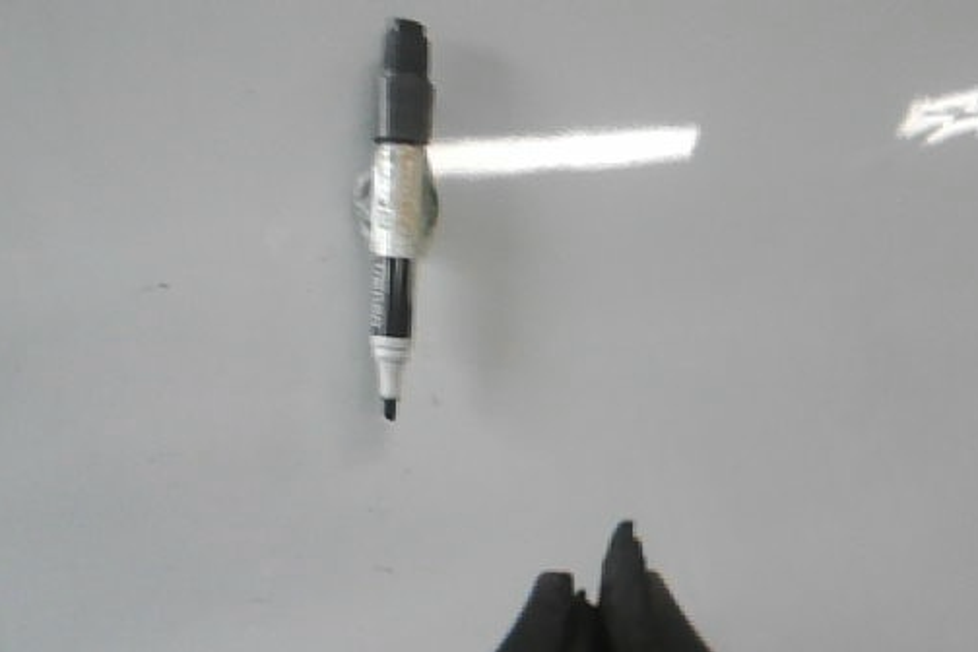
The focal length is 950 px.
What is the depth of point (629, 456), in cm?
40.0
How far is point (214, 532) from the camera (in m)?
0.363
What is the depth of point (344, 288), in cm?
35.9
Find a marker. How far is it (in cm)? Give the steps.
Pixel: (400, 204)
Edge pixels: (371, 220), (427, 220)
Size in pixels = 427 − 371 = 56 px
Physical size ≈ 2.0 cm
Depth = focal length × physical size ÷ size in pixels = 950 × 2.0 ÷ 56 = 33.9 cm
